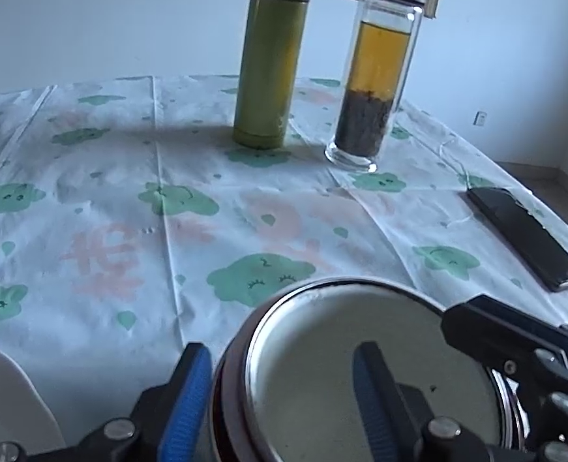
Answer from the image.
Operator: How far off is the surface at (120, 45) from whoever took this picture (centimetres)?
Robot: Roughly 145.6 cm.
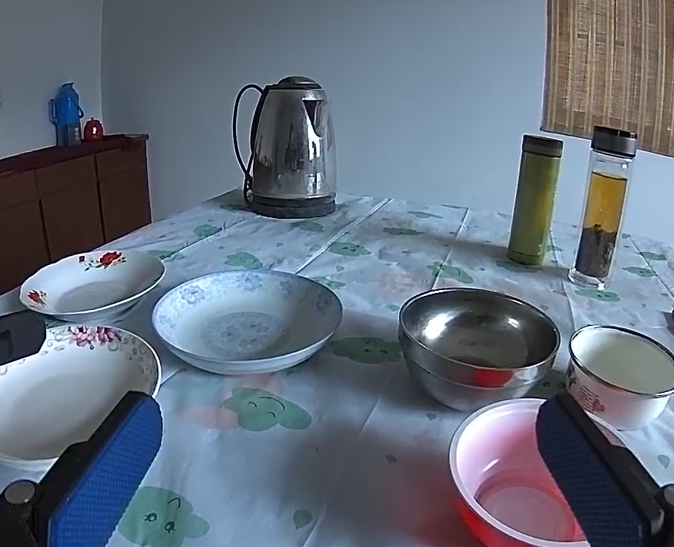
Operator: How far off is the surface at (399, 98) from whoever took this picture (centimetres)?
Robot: Roughly 191.2 cm.
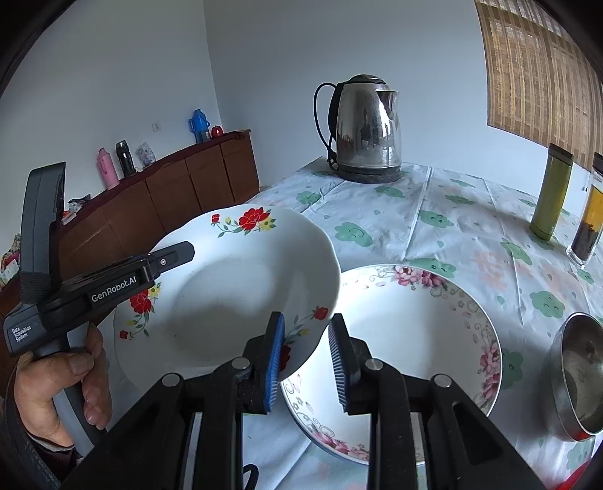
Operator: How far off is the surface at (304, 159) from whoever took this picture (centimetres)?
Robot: Roughly 202.8 cm.
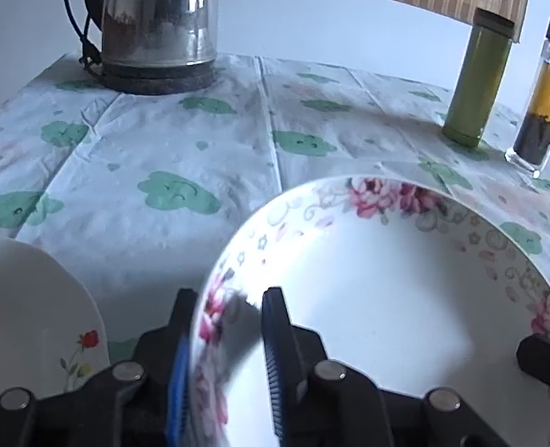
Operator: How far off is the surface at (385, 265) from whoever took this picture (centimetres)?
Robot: Roughly 17.2 cm.
